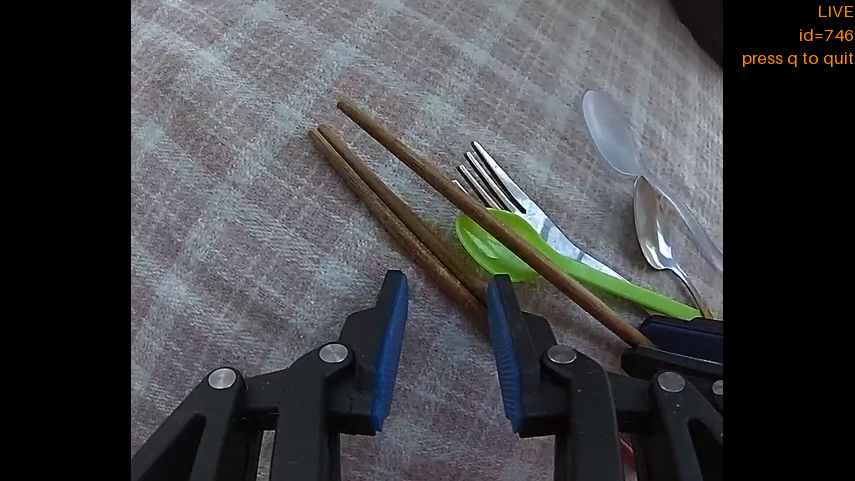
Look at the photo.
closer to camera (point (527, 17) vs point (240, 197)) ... point (240, 197)
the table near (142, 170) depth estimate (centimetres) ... 11.1
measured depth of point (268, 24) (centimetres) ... 13.4
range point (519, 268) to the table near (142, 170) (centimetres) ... 15.1
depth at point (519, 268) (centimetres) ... 13.4
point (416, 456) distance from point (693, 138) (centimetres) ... 24.1
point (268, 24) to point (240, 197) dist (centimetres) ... 8.1
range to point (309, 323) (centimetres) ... 12.0
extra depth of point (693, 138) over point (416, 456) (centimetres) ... 7.3
